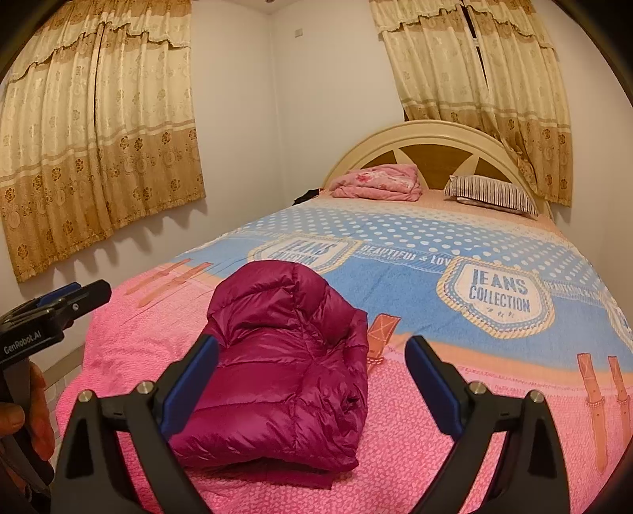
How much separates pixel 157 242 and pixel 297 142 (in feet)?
4.885

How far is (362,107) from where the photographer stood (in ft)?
5.203

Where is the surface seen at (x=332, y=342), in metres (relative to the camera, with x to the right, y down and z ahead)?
(0.031, 0.097, 0.310)

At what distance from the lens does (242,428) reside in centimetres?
16.1

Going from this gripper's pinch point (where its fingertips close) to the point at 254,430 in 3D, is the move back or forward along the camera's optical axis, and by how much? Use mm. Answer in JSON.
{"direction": "forward", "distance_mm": 31}

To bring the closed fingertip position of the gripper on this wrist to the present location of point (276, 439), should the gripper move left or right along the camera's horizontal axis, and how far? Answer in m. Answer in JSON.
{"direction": "left", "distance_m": 0.027}

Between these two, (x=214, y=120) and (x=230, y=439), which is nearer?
(x=230, y=439)

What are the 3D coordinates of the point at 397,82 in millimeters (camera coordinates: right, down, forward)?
(648, -1385, 1310)

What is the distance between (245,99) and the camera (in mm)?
1664

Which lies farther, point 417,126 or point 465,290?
point 417,126

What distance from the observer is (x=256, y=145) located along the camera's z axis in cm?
191.6

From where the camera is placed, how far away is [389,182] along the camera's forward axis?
1.329 meters

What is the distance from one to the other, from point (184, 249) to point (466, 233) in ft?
5.616

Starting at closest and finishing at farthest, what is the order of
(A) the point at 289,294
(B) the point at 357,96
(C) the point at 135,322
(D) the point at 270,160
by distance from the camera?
(A) the point at 289,294, (C) the point at 135,322, (B) the point at 357,96, (D) the point at 270,160

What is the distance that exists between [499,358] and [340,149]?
1.932 meters

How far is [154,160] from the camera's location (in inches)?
47.25

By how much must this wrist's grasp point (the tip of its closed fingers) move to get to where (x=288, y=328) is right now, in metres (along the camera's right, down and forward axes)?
(-0.028, 0.037, 0.170)

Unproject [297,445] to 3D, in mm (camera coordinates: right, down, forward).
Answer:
(-10, 141, 158)

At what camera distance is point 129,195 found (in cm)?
109.6

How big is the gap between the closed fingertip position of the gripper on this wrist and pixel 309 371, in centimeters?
12.5

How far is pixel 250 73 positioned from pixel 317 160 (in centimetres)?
106.8

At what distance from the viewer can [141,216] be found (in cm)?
118.8

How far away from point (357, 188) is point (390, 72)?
1065mm

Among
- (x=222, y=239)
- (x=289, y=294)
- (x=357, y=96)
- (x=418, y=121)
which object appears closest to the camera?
(x=289, y=294)

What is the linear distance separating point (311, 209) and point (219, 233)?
3.050 feet

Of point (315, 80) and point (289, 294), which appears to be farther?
point (315, 80)

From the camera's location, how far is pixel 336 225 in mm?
979
